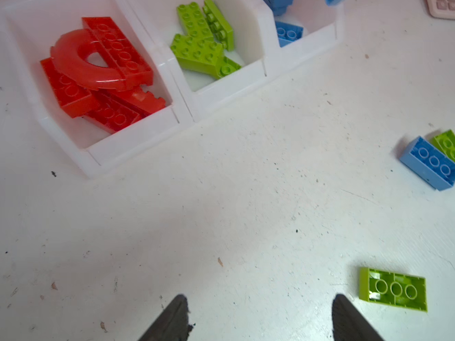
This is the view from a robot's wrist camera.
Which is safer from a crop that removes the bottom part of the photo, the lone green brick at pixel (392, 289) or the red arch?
The red arch
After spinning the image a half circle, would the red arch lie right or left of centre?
Right
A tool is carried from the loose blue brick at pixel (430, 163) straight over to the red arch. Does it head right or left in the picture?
Left
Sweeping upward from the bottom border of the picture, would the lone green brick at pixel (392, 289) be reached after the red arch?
No
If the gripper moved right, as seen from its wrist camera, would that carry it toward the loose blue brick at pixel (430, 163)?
Yes
